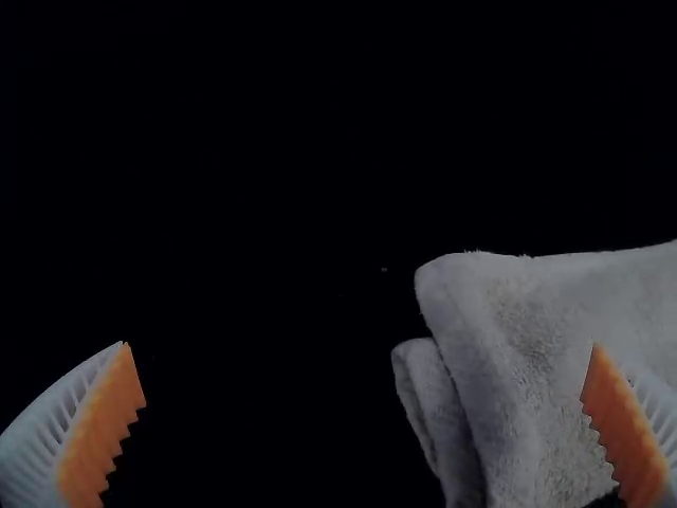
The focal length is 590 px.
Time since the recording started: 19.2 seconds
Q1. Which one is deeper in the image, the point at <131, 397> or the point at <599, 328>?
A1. the point at <599, 328>

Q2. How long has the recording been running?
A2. 19.2 seconds

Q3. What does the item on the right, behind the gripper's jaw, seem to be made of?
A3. Soft, fluffy fabric

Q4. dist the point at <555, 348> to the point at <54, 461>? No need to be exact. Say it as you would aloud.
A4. fifteen centimetres

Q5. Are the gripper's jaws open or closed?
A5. The jaws are open.

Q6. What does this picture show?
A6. A folded, fluffy light grey or white cloth lies on a very dark surface, with the orange and white jaws of a gripper at the lower left and right.

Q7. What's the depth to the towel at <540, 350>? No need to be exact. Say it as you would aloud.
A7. seventeen centimetres

